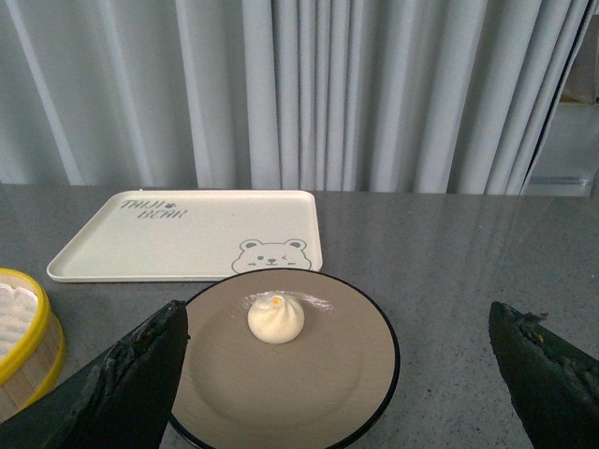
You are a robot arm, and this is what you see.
**How deep is the plate at pixel <314, 390> relative to the fingertips, in the gripper's pointing direction?
(A) 143 millimetres
(B) 48 millimetres
(C) 83 millimetres
(D) 27 millimetres**
(A)

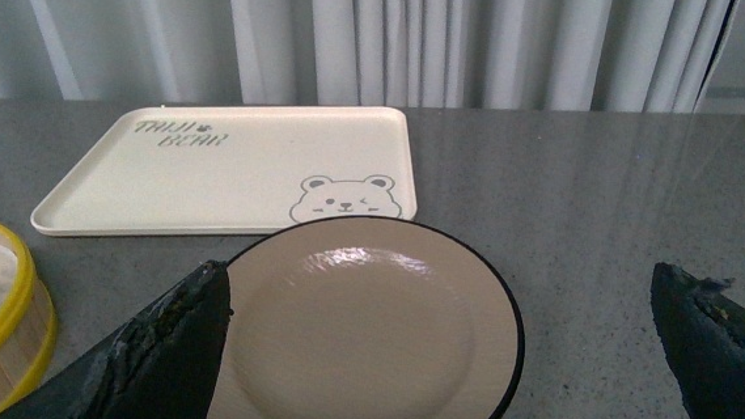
**How deep is the plate at pixel <373, 351> relative to the fingertips, in the gripper's pointing direction?
(A) 294 millimetres
(B) 172 millimetres**
(B)

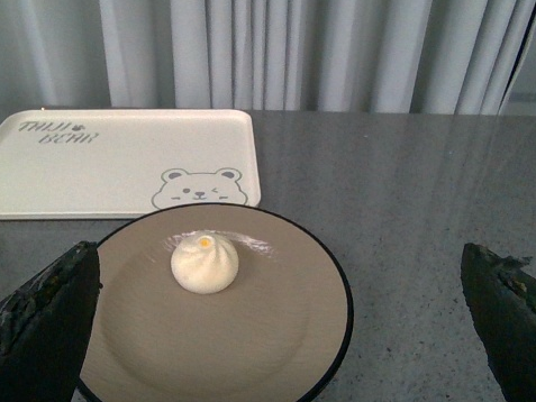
**How deep is the plate at pixel <247, 352> relative to the fingertips, in the gripper's pointing direction?
(A) 228 millimetres
(B) 365 millimetres
(C) 142 millimetres**
(C)

